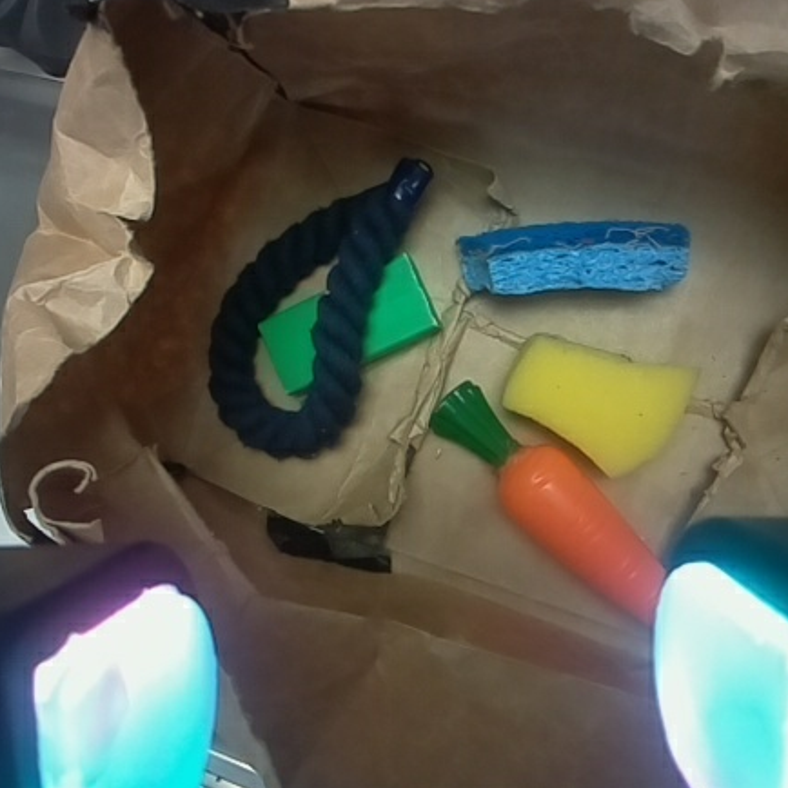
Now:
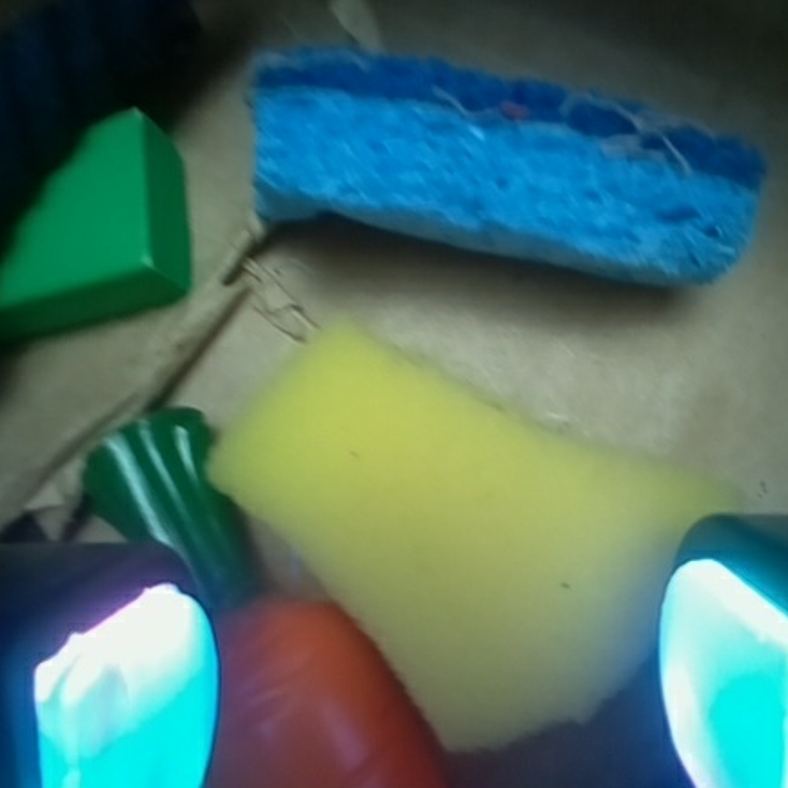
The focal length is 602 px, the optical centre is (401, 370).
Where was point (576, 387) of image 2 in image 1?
[625, 332]
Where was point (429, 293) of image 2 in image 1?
[551, 303]
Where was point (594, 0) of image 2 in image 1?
[602, 144]
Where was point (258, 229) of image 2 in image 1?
[468, 294]
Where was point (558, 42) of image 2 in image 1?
[587, 166]
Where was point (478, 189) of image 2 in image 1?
[579, 276]
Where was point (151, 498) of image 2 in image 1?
[468, 421]
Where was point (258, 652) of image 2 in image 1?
[530, 464]
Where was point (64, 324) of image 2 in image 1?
[388, 355]
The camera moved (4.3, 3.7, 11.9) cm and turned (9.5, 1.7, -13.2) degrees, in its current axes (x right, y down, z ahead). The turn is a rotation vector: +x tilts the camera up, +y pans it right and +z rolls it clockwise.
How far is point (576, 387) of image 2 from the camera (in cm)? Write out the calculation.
Match in image 1: (625, 332)
Lens distortion: small
Corrected for the turn = (625, 332) rotated by (-9.5, -1.7, 13.2) degrees = (598, 481)
Parallax in y = 481 - 387 = 94 px
Pixels from centre = 481 - 370 = 111 px
Depth = (focal length · move down - pixels from centre · move ahead) / parallax = (602 · 3.7 - 111 · 11.9) / 94 = (2227.4 - 1320.9) / 94 = 906.5 / 94 = 9.6 cm
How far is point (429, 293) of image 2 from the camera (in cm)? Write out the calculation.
Match in image 1: (551, 303)
Lens distortion: small
Corrected for the turn = (551, 303) rotated by (-9.5, -1.7, 13.2) degrees = (532, 436)
Parallax in y = 436 - 293 = 143 px
Pixels from centre = 436 - 370 = 66 px
Depth = (focal length · move down - pixels from centre · move ahead) / parallax = (602 · 3.7 - 66 · 11.9) / 143 = (2227.4 - 785.4) / 143 = 1442 / 143 = 10.1 cm
